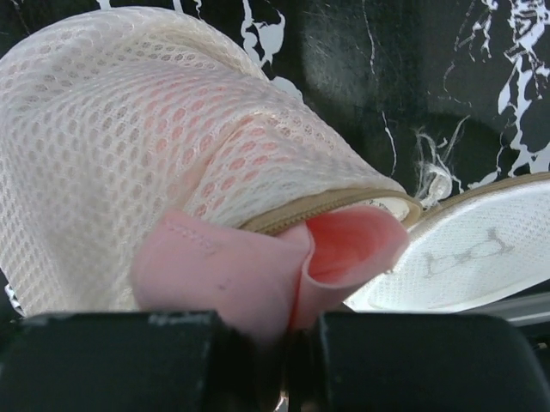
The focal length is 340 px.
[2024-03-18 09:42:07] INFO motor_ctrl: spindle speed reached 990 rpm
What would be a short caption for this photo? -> Gripper handling pink fabric at a mesh bag
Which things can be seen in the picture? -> There is a white mesh bag with a zipper, a piece of pink fabric, dark gripper fingers and a black surface with white marbling.
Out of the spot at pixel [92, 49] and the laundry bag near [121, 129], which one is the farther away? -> spot at pixel [92, 49]
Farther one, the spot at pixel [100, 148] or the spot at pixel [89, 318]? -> spot at pixel [100, 148]
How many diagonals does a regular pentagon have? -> A regular pentagon has five diagonals.
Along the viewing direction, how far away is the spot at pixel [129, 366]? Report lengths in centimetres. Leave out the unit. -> 3.1
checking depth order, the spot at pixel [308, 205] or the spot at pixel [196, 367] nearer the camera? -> spot at pixel [196, 367]
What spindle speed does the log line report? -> The log reports a spindle speed of 990 rpm.
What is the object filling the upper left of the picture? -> A white mesh bag
